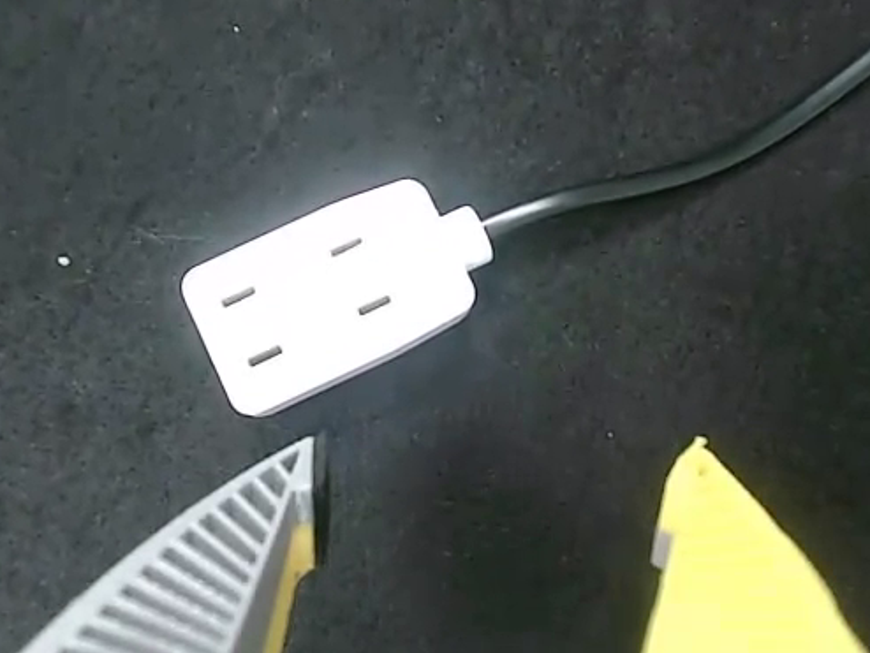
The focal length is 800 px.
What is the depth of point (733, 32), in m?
0.166
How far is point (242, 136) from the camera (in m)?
0.166
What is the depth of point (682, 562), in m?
0.098
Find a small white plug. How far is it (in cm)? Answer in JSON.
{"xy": [333, 293], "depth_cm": 14.5}
